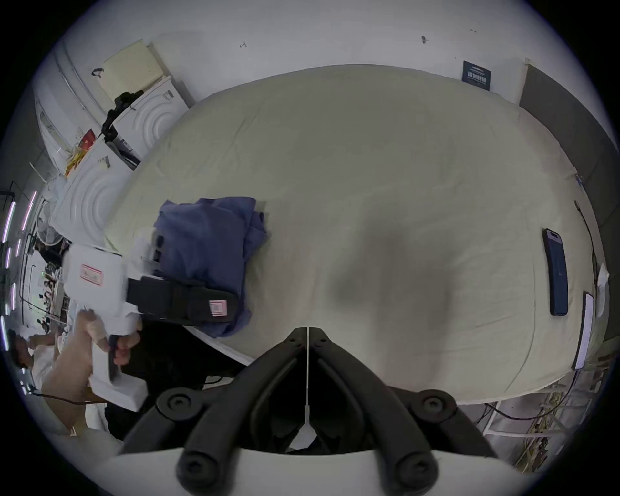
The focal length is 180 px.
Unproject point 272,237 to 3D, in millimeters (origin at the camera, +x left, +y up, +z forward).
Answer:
(51, 15, 240)

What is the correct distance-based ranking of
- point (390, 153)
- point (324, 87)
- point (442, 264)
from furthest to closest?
point (324, 87)
point (390, 153)
point (442, 264)

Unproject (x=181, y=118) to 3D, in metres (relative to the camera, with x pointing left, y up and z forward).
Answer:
(0.808, 0.812, 0.768)

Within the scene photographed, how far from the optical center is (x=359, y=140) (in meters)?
0.280

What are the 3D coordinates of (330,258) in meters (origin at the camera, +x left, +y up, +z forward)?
(-0.024, -0.012, 0.211)

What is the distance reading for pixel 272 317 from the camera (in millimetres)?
200

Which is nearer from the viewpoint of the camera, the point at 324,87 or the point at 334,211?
the point at 334,211

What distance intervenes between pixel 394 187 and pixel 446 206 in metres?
0.078

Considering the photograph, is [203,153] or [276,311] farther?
[203,153]

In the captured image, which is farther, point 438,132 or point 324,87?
point 324,87

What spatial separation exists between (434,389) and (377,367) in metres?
0.076

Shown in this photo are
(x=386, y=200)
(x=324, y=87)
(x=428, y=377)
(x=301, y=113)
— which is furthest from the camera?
(x=324, y=87)

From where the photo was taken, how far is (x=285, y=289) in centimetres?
20.8

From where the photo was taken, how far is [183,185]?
0.358 meters

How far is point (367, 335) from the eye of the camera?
6.72 inches

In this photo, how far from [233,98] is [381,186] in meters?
0.858

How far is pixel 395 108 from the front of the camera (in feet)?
1.019

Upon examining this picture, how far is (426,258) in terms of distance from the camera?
0.185 metres

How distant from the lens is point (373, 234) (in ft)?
0.691

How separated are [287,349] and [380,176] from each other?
25.2 cm

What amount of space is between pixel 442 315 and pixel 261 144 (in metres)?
0.423

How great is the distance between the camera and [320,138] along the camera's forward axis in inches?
11.98

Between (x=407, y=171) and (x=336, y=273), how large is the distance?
188 mm
